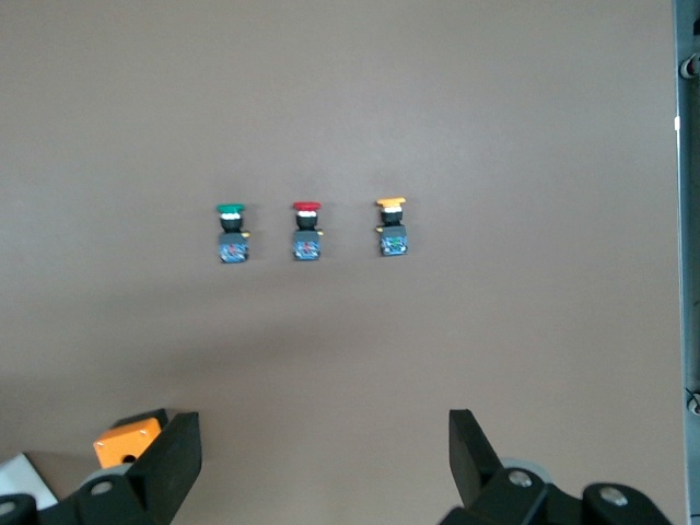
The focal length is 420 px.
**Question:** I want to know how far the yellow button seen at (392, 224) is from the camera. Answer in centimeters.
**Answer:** Roughly 58.9 cm.

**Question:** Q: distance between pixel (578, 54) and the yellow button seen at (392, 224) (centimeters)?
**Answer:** 35.3 cm

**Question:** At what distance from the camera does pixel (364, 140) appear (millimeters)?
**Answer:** Pixel (364, 140) sits about 586 mm away.

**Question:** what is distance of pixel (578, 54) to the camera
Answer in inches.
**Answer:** Its depth is about 23.0 in.

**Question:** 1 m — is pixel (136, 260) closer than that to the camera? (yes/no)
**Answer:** Yes.

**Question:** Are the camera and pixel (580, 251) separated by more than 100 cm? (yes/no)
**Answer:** No.

